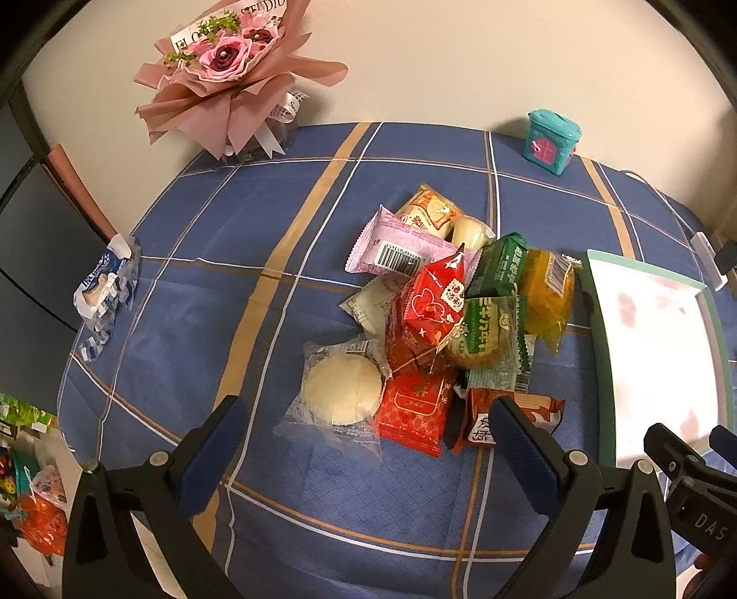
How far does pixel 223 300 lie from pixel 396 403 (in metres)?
0.215

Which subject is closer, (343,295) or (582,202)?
(343,295)

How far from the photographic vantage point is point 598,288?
236mm

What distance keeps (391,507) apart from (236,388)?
170 mm

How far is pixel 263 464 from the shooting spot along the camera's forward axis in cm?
20.1

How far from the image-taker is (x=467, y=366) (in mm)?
190

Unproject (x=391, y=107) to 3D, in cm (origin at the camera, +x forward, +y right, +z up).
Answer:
(41.7, 4.4, 38.5)

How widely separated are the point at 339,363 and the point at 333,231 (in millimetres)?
173

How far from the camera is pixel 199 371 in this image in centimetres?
24.7

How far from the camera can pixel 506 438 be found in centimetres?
8.6

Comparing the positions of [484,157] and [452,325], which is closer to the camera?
[452,325]

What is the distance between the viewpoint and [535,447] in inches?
2.71

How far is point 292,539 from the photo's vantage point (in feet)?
0.548

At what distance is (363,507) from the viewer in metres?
0.178

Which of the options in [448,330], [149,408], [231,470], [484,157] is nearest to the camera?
[448,330]

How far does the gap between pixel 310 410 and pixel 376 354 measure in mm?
65

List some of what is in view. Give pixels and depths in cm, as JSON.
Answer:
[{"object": "blue plaid-clothed bench", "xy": [194, 258], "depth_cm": 32.8}]

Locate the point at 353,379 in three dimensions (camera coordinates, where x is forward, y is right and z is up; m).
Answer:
(0.190, -0.010, -0.043)
